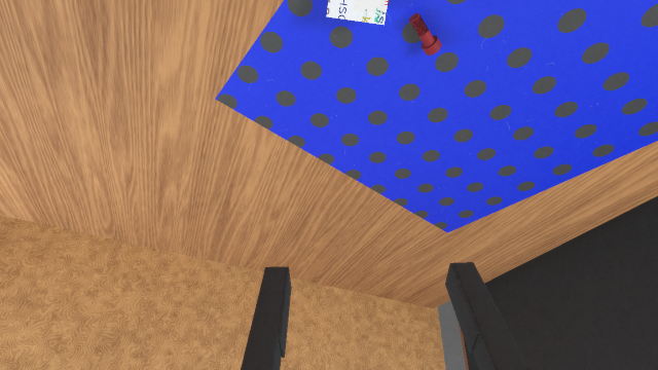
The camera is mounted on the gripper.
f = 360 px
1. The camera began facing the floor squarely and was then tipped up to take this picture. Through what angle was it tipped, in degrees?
52
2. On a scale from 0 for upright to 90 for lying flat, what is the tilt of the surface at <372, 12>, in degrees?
59
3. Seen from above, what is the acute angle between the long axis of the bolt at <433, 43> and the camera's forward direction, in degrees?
41
